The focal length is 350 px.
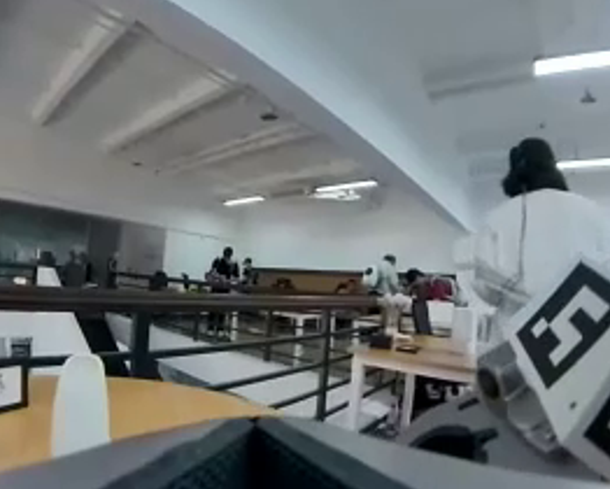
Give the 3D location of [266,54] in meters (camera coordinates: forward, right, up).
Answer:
(1.530, -0.160, 0.894)

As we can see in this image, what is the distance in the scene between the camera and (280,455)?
89mm

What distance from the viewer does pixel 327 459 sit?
0.258 ft

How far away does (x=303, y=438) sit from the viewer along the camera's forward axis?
9.1cm

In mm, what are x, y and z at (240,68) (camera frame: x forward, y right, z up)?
(1533, -282, 832)

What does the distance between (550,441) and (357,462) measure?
122 mm

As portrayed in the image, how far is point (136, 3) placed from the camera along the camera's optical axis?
1.06 metres

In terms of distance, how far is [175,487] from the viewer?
2.53 inches

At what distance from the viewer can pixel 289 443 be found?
8.8 centimetres

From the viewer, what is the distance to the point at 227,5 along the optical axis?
1332mm

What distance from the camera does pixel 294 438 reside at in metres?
0.09

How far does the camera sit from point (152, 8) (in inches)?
43.15

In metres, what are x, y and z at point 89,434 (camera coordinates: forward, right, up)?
(0.322, -0.238, -0.219)
